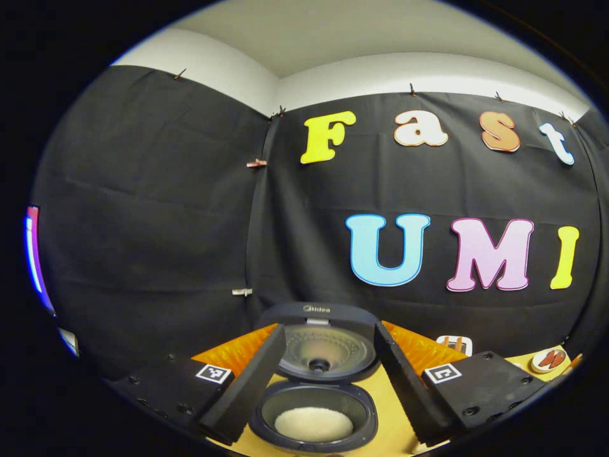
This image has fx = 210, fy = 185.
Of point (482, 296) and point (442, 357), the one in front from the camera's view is point (442, 357).
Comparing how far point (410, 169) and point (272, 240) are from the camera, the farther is point (272, 240).
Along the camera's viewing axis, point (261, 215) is 1.027 m out.
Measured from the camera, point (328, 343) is 0.275 m away.
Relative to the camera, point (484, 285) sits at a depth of 0.474 m.
